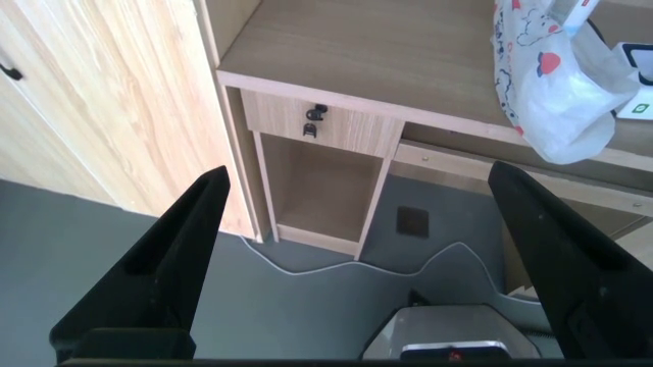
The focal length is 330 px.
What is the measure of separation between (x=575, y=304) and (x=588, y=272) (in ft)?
0.03

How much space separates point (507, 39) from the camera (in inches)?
18.67

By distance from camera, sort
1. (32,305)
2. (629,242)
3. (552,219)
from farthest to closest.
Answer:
(32,305)
(629,242)
(552,219)

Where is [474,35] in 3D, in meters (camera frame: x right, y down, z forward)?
(0.282, -0.298, 0.634)

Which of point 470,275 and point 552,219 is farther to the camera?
point 470,275

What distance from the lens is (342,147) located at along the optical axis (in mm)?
629

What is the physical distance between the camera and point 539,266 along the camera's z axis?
0.10 m

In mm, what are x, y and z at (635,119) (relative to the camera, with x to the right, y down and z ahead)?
(495, -116, 537)

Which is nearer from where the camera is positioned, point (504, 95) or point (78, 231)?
point (504, 95)

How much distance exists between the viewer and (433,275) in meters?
1.07

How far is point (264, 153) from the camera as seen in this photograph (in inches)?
28.48

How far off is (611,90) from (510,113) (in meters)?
0.12

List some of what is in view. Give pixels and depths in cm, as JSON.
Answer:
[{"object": "shopping bag", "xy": [556, 97], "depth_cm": 40.0}, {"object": "grey floor", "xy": [121, 220], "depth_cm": 112.2}, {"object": "locked drawer", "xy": [356, 128], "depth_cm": 58.2}]

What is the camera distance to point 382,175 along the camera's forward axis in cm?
70.2

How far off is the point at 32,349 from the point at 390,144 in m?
1.08

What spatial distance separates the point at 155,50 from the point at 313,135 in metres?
0.28

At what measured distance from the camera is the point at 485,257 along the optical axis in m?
1.12

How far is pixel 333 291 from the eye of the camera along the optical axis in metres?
1.03
